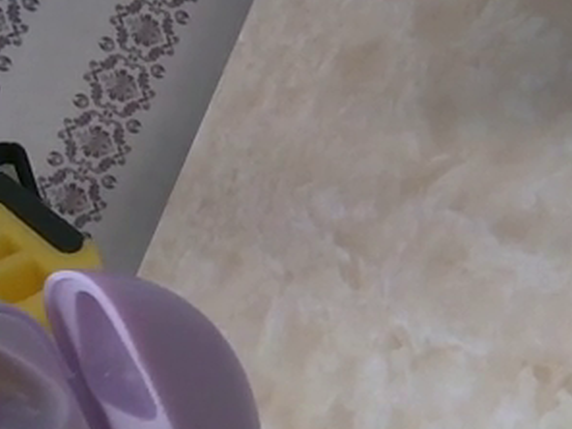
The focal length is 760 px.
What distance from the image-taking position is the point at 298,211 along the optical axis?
1.747 ft

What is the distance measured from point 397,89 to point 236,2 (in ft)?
1.156

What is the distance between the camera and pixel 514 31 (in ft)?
1.381

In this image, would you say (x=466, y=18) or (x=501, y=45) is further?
(x=466, y=18)

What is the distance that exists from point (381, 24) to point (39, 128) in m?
0.349

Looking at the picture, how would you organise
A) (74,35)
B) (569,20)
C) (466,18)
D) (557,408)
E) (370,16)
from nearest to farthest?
(557,408) < (569,20) < (466,18) < (370,16) < (74,35)

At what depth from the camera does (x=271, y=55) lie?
0.661 metres

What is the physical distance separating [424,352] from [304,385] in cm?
9.5

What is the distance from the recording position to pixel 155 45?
29.79 inches

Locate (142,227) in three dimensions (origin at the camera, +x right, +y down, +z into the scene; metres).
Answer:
(-0.145, 0.012, 0.775)

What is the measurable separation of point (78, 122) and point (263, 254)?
281 millimetres

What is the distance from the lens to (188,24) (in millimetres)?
771

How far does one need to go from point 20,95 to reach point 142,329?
25.78 inches

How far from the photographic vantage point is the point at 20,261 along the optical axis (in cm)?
13.7

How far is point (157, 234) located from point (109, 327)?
2.035ft

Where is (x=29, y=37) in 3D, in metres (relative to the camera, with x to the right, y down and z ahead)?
(-0.232, -0.161, 0.698)

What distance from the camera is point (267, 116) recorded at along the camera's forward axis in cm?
62.5

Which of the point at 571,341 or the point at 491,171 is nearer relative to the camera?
the point at 571,341

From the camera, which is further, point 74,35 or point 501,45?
point 74,35

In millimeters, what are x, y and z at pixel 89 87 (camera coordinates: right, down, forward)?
(-186, -121, 730)

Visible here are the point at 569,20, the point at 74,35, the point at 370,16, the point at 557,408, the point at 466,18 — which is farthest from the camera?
the point at 74,35

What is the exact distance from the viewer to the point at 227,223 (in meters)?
0.612

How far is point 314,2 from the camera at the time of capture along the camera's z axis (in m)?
0.634
